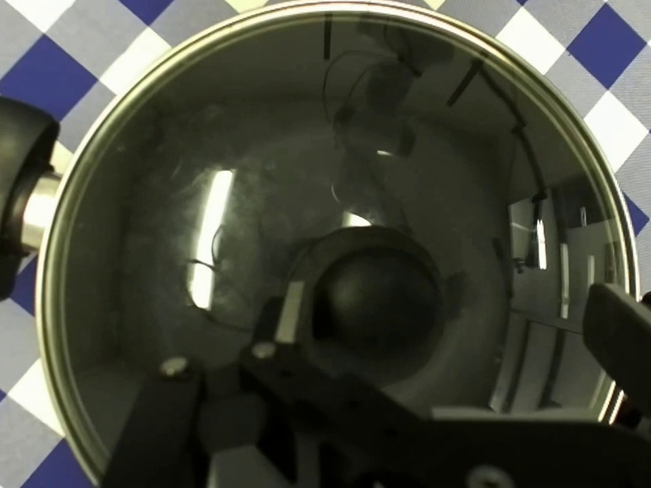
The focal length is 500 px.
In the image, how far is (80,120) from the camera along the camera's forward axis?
0.306m

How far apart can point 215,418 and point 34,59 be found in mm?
286

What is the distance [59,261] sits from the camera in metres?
0.209

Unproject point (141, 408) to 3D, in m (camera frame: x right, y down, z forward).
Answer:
(-0.035, 0.032, 0.097)

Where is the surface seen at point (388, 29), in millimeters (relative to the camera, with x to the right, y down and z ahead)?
(28, -94, 216)

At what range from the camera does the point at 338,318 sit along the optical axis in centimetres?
16.2

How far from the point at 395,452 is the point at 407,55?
193 millimetres

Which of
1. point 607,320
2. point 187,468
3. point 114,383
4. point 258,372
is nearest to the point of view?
point 187,468

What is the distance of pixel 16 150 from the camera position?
20.9cm

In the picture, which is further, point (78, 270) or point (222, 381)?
point (78, 270)

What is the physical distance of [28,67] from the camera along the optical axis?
0.304 meters

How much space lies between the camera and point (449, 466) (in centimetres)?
7.3

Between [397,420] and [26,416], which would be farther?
[26,416]

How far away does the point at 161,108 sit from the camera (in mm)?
213

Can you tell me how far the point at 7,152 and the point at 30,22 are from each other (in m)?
0.141

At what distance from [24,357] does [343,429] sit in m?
0.289

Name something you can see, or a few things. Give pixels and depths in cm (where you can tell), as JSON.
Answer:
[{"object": "glass lid", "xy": [148, 156]}, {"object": "knob", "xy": [379, 305], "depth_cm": 16.1}]

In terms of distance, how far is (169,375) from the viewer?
0.344ft
